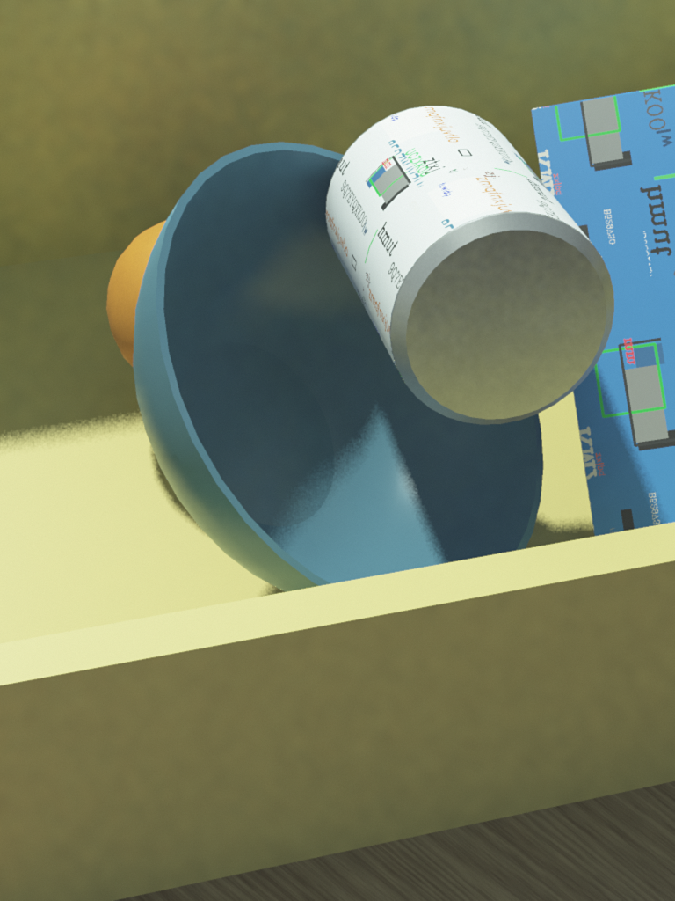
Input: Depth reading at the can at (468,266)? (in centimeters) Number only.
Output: 61.9
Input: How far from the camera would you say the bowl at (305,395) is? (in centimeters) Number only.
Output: 74.4
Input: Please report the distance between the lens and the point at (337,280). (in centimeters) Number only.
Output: 74.8
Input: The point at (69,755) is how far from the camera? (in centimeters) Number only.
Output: 59.4
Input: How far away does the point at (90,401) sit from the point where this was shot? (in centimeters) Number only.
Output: 81.1
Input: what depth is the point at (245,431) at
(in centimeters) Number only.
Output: 71.6
